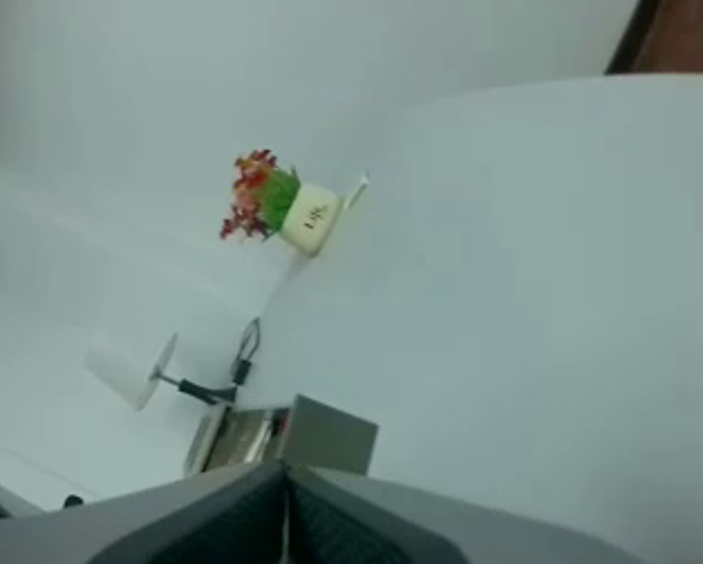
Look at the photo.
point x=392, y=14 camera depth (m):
0.889
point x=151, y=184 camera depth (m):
1.010
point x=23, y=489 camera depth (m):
0.480
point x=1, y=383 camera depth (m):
0.630
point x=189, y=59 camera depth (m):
0.859
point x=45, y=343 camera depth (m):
0.829
